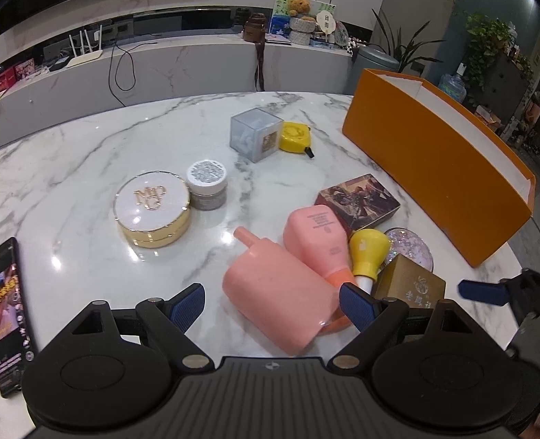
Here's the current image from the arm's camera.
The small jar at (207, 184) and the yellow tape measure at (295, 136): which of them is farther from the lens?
The yellow tape measure
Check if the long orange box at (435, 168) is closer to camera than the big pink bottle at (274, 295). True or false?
False
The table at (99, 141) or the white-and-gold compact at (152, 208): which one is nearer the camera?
The white-and-gold compact
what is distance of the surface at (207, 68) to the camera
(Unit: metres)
About 1.101 metres
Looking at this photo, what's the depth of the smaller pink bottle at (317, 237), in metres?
About 0.198 metres
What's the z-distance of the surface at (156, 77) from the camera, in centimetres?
About 103.8 centimetres
